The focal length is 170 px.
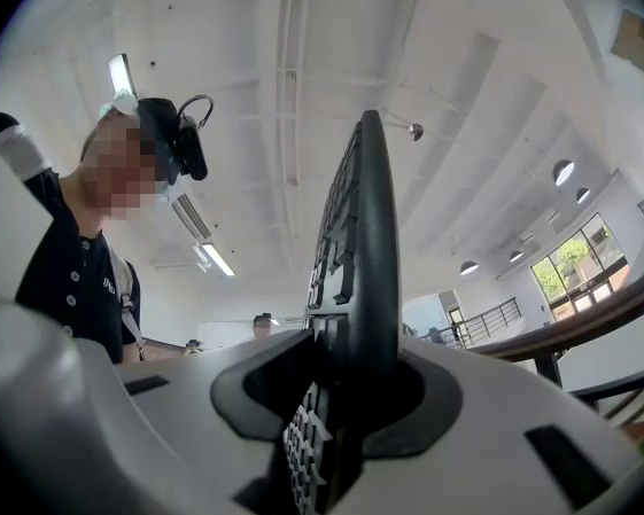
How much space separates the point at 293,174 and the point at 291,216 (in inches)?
32.74

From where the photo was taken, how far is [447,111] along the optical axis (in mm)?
1728

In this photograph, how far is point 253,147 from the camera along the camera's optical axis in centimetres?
191.8

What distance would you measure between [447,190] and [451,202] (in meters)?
0.436

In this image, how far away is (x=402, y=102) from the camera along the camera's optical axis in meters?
1.649

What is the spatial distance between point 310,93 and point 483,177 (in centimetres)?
384.6

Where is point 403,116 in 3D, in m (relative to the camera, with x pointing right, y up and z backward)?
(1.119, 1.989, -1.821)

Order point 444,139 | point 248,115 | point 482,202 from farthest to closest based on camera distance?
point 482,202
point 444,139
point 248,115

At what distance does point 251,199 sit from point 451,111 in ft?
11.553

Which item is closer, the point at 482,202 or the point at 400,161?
the point at 400,161

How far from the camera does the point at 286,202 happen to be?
2.754 meters

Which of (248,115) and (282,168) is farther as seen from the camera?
(282,168)

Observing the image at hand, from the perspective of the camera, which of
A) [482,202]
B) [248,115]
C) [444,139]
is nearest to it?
[248,115]

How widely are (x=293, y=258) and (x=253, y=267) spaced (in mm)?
1061

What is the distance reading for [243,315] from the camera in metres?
4.229

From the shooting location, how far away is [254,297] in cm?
444.9

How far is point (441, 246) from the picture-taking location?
14.778ft

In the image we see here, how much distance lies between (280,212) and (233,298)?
2.865 metres

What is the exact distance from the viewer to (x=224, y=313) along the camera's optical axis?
4181 millimetres

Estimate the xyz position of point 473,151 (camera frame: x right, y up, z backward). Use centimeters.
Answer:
(283.1, 196.8, -219.4)

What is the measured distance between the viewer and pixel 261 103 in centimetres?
148.6

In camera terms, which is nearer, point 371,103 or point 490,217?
point 371,103

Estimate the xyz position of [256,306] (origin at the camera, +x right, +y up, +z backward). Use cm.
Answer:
(-171.4, -129.6, -437.1)
